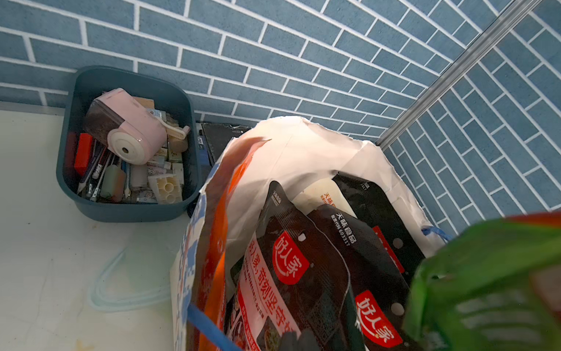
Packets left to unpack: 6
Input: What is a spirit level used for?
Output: It is used to check whether a surface is perfectly horizontal or vertical.
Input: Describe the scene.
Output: An open bag full of dark packets with red logos stands on a pale surface in a corner with a brick-patterned wall. To its left is a bin packed with small odds and ends. A blurry green item is close to the camera on the right.
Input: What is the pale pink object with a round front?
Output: It looks like a small toy-like camera or similar gadget.
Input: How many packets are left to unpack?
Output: 6 packets.
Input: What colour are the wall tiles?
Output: Blue with white grout lines.
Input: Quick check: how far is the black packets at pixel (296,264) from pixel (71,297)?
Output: Just about 296 millimetres.
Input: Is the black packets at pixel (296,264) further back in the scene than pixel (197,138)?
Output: nope
